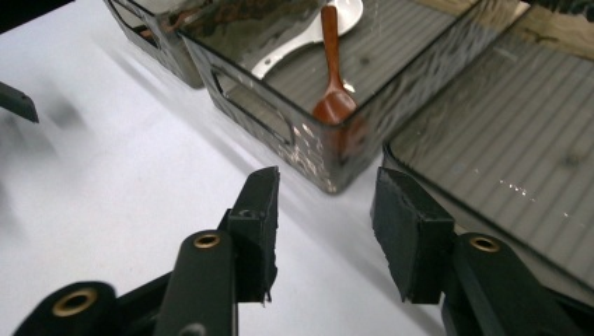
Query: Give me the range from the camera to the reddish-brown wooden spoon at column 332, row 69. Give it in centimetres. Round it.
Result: 27 cm
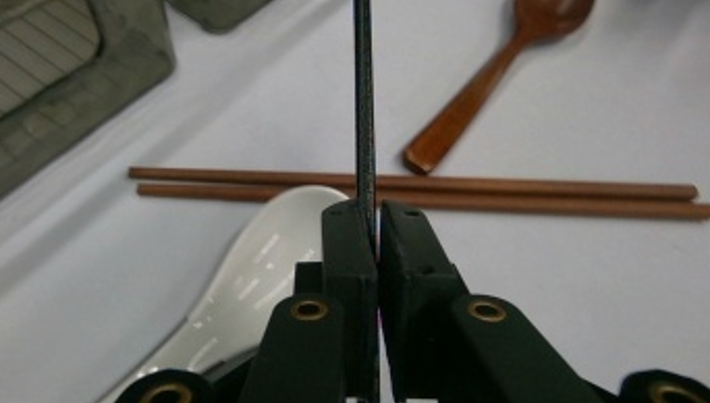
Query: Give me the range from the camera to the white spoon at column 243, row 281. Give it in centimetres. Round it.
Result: 15 cm
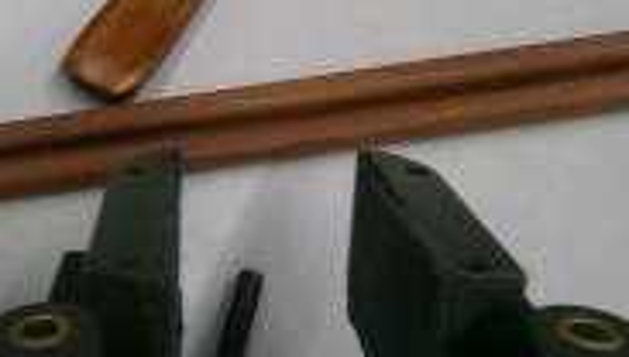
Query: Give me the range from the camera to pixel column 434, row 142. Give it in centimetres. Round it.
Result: 16 cm
